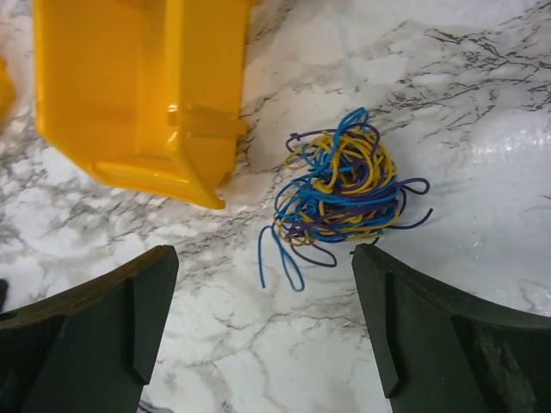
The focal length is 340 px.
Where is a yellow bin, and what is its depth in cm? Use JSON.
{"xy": [140, 77], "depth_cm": 27.0}
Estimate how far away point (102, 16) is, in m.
0.23
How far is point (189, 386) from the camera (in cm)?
28.5
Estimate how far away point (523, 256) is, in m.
0.18
